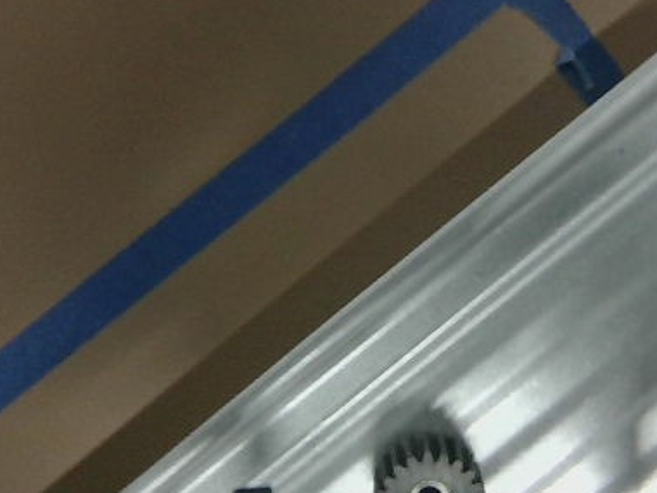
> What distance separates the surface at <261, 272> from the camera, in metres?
~0.165 m
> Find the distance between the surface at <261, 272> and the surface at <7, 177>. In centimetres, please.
~5.4 cm
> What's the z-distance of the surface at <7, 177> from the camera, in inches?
~6.6 in
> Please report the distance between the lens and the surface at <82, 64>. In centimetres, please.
~16.5 cm
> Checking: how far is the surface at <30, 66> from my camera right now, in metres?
~0.166 m
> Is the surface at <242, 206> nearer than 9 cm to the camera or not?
nope
